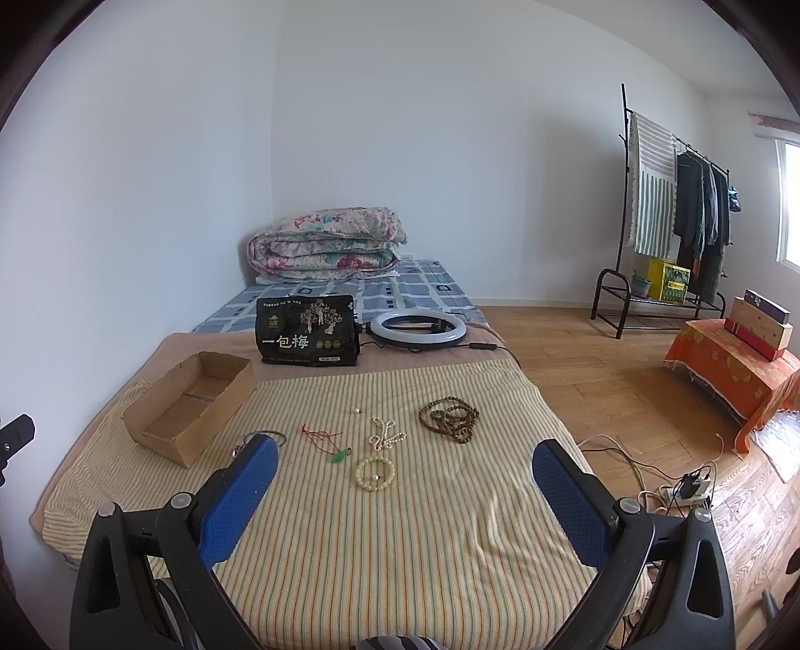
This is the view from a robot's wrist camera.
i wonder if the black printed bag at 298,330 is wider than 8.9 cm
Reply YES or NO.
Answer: YES
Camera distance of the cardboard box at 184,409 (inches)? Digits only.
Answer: 19.2
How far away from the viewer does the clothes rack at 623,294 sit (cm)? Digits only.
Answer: 158.1
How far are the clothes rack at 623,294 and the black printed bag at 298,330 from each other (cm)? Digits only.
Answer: 191.3
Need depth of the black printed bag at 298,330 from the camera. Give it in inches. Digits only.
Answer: 26.0
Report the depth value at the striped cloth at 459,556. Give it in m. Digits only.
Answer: 0.287
